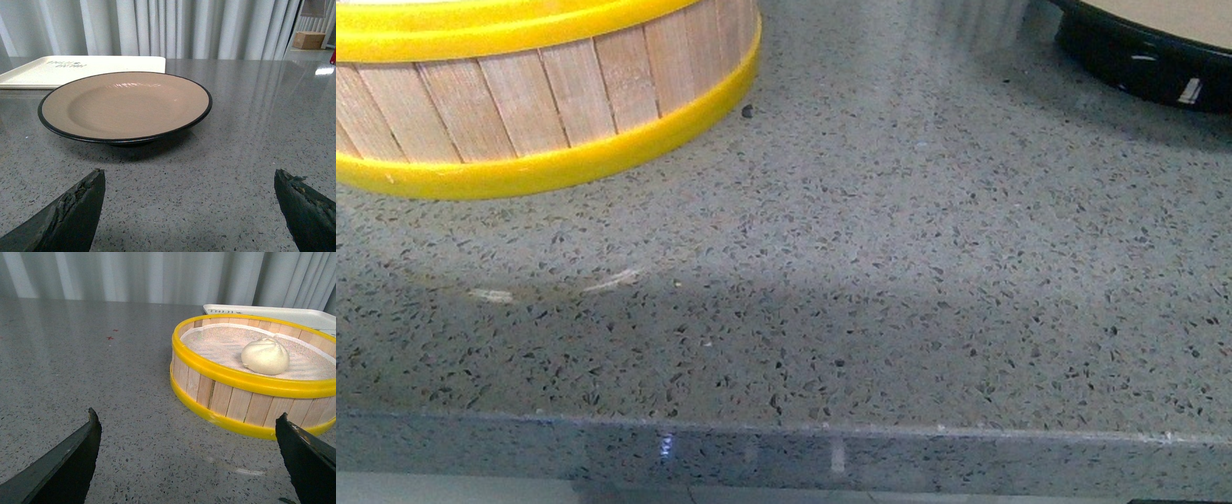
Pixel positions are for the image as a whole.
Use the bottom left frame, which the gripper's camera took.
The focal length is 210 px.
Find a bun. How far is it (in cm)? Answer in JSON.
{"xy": [264, 356], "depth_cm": 24.9}
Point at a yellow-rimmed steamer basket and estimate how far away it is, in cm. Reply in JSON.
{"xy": [231, 401], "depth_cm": 19.9}
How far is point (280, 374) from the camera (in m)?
0.26
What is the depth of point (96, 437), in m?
0.09
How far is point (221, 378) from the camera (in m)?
0.19
